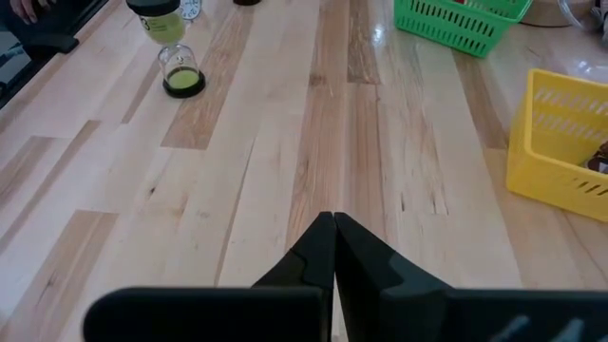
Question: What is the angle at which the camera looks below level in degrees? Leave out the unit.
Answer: 54

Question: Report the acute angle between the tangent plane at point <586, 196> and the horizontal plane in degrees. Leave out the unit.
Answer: 79

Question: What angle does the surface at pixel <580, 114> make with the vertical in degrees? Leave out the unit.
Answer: 9

